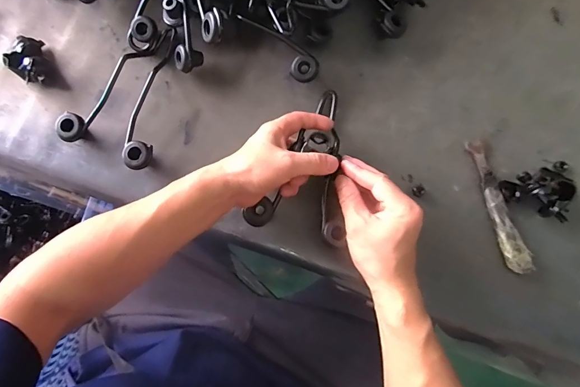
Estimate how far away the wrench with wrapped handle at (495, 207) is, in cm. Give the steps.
Edges: (468, 141), (526, 274)
True size ≈ 17.3 cm
Size in pixels = sqrt((526 - 468)^2 + (274 - 141)^2) = 145 px
Focal length ≈ 350 px
Depth = focal length * true size / size in pixels = 350 * 17.3 / 145 = 41.8 cm
